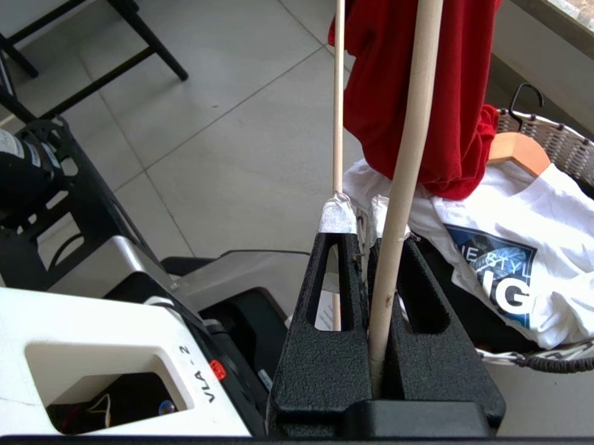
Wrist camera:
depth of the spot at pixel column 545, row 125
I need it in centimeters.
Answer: 53.5
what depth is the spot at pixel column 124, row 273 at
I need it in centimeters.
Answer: 41.9
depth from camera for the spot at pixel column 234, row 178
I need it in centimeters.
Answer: 101.6
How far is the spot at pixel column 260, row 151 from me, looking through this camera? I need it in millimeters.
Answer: 1026
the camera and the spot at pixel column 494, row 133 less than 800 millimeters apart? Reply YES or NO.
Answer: YES
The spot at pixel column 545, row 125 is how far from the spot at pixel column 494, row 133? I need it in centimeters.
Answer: 7.4
